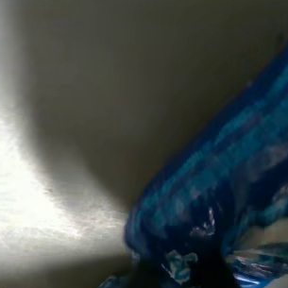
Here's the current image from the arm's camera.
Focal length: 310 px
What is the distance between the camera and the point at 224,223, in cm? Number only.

8.3

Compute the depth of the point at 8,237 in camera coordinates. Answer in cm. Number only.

10.6

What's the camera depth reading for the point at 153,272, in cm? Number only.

8.4

